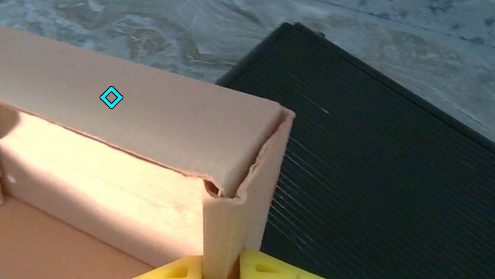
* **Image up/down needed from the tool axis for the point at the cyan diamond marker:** Up.
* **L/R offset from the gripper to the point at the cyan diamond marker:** 1.1 inches left.
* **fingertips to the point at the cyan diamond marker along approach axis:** 0.6 inches.
